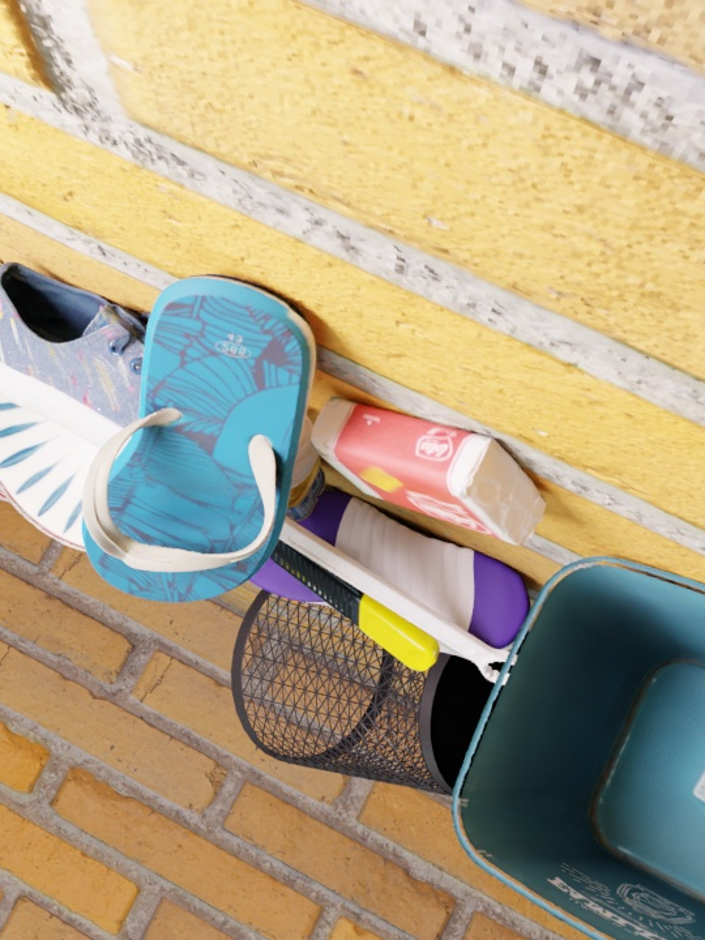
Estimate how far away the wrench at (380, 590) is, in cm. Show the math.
Edge pixels: (279, 533), (497, 664)
Actual size across the view ≈ 17.6 cm
Size in pixels = sqrt((497 - 279)^2 + (664 - 533)^2) = 254 px
Focal length ≈ 1200 px
Distance = focal length * actual size / size in pixels = 1200 * 17.6 / 254 = 83.1 cm
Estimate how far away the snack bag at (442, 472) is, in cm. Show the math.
Edge pixels: (313, 428), (545, 505)
Actual size across the view ≈ 13.4 cm
Size in pixels = sqrt((545 - 313)^2 + (505 - 428)^2) = 244 px
Distance = focal length * actual size / size in pixels = 1200 * 13.4 / 244 = 65.9 cm
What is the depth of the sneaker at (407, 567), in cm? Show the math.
Edge pixels: (298, 523), (522, 622)
Actual size across the view ≈ 19.4 cm
Size in pixels = sqrt((522 - 298)^2 + (622 - 523)^2) = 245 px
Distance = focal length * actual size / size in pixels = 1200 * 19.4 / 245 = 95.0 cm
